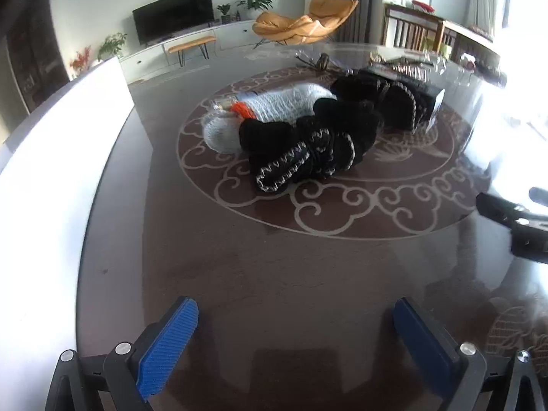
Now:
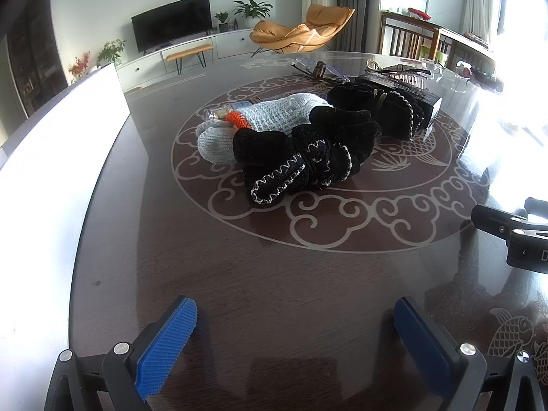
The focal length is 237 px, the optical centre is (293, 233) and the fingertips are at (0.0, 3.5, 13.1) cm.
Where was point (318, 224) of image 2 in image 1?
[321, 211]
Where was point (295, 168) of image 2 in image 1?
[299, 157]
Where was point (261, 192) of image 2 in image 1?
[266, 180]
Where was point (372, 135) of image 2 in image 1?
[374, 126]
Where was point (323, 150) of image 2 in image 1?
[327, 140]
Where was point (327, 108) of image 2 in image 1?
[331, 99]
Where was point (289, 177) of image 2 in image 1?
[294, 166]
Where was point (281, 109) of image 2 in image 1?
[286, 100]
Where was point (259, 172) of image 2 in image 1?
[264, 160]
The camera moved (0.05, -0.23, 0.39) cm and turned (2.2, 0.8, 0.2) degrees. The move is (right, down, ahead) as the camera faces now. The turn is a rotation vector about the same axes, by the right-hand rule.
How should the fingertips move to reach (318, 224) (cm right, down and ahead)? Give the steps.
Same point in image 1: (321, 211)
Lens distortion: small
Corrected for the turn = (321, 211) rotated by (-2.2, -0.8, -0.2) degrees = (318, 220)
Shift in y = 220 - 224 = -4 px, too small to triangulate
Depth by eye ≈ 13.9 cm
Right of the camera = (x - centre x) · depth / focal length = (318 - 293) · 13.9 / 237 = 1.5 cm
Down from the camera = (y - centre y) · depth / focal length = (224 - 233) · 13.9 / 237 = -0.5 cm
From the fingertips = (right, down, depth) - fingertips = (1.5, -0.5, 13.9) - (0.0, 3.5, 13.1) = (1.5, -4.0, 0.8) cm
If I closed now, would that point be between the fingertips? no
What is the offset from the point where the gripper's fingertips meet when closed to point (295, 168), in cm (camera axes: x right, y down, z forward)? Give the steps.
Same point in image 1: (299, 157)
Lens distortion: small
Corrected for the turn = (299, 157) rotated by (-2.2, -0.8, -0.2) degrees = (295, 167)
Shift in y = 167 - 168 = -1 px, too small to triangulate
Depth by eye ≈ 12.5 cm
Right of the camera = (x - centre x) · depth / focal length = (295 - 293) · 12.5 / 237 = 0.1 cm
Down from the camera = (y - centre y) · depth / focal length = (168 - 233) · 12.5 / 237 = -3.4 cm
From the fingertips = (right, down, depth) - fingertips = (0.1, -3.4, 12.5) - (0.0, 3.5, 13.1) = (0.1, -6.9, -0.6) cm
If I closed now, would that point be between the fingertips? no
